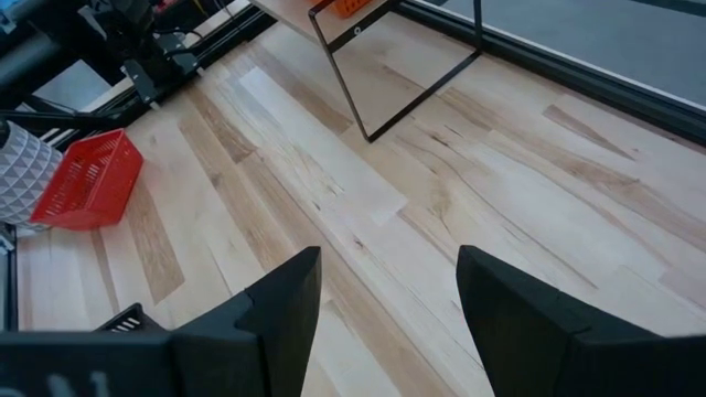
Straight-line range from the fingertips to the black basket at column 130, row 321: 381mm.
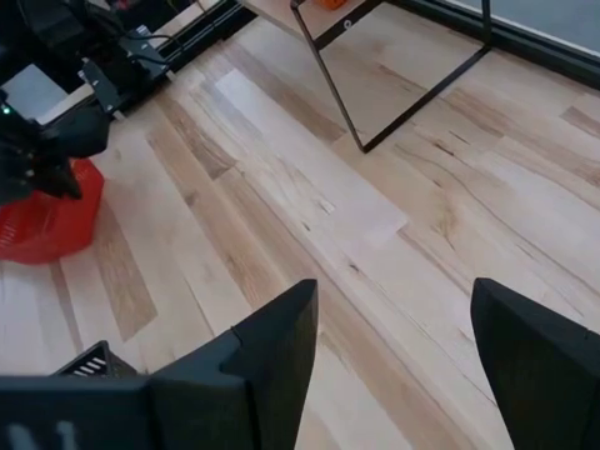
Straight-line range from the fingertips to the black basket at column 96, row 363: 382mm.
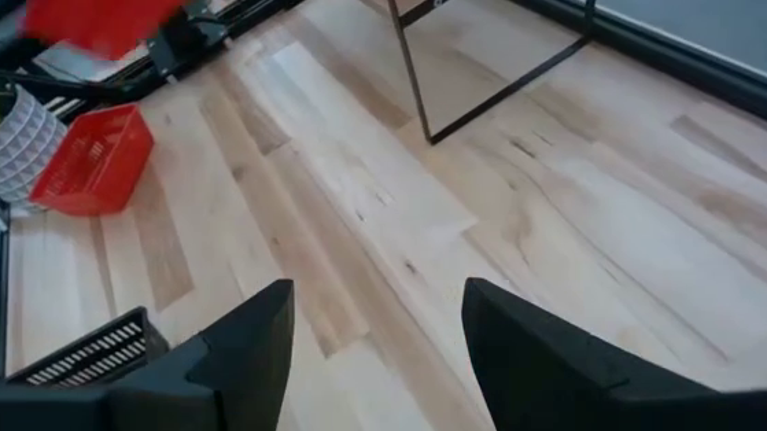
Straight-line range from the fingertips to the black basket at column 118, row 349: 386mm.
